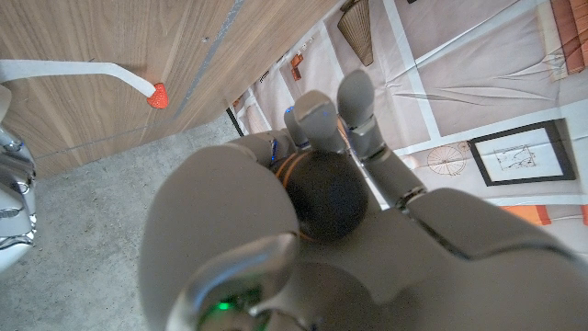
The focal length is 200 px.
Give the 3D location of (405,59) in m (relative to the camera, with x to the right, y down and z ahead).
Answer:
(0.236, -0.208, 0.416)

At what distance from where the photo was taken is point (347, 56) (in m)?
0.493

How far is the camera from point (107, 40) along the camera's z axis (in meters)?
0.265

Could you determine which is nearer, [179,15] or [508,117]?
[179,15]

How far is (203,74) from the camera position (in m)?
0.490

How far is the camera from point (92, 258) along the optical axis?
2.261ft

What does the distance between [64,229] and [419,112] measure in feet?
3.490

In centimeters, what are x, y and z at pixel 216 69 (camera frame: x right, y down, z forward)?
(-17.6, -22.4, 49.3)

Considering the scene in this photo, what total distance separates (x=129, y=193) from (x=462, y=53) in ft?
3.406

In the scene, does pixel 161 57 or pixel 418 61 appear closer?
pixel 161 57

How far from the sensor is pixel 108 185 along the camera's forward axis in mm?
743

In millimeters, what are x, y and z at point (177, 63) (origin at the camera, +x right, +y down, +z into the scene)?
(-214, -188, 392)

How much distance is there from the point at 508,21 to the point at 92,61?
61.0cm

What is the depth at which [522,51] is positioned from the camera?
31.1 cm

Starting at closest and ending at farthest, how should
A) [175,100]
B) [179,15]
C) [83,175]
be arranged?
[179,15], [175,100], [83,175]

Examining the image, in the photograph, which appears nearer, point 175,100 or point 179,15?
point 179,15

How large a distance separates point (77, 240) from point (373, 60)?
101.1 cm

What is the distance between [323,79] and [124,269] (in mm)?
905

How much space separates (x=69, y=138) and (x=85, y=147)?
0.345 ft

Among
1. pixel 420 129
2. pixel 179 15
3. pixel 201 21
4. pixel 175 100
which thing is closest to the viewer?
pixel 179 15

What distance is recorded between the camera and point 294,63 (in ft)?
1.989

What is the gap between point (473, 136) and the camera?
39.1 cm

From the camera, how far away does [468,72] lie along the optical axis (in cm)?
36.1
